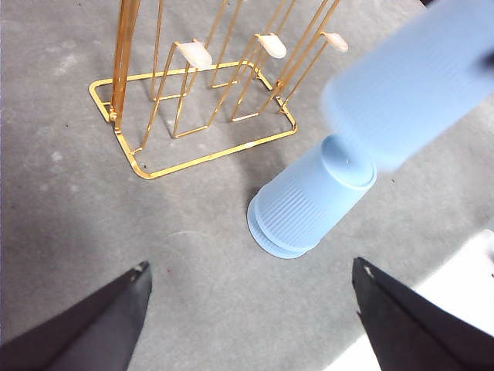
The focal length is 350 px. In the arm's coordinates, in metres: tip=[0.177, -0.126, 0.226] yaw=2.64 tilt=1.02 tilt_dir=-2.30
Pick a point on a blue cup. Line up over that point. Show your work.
Blue cup: at (297, 208)
Going straight down, the gripper lands at: (163, 365)
Gap right in the image ≈ 0.089 m
Gap up in the image ≈ 0.119 m
Image right, in the arm's axes = (cos(yaw), sin(yaw)) = (cos(2.64), sin(2.64)) = (-0.877, 0.481)
Image up, in the arm's axes = (-sin(yaw), cos(yaw)) = (-0.481, -0.877)
Move = gap right * image right + gap up * image up = 0.089 * (-0.877, 0.481) + 0.119 * (-0.481, -0.877) = (-0.135, -0.062) m
Goal = tip + move = (0.177, -0.126) + (-0.135, -0.062) = (0.042, -0.188) m
Distance to move = sqrt((-0.135)^2 + (-0.062)^2) = 0.149 m
Lined up before the move (within 0.02 m)? 0.149 >= 0.02, so no
